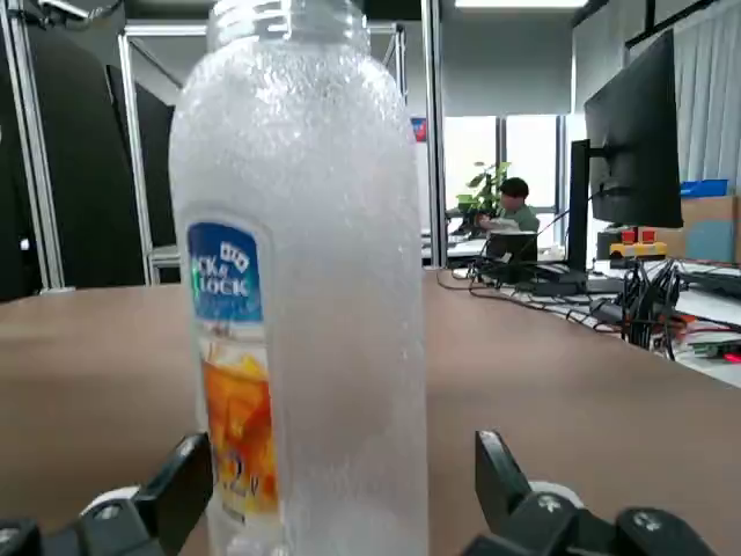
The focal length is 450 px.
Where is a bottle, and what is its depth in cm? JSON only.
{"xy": [294, 176], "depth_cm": 11.4}
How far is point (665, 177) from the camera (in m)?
0.729
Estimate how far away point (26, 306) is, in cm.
103.6
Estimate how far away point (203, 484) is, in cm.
13.2
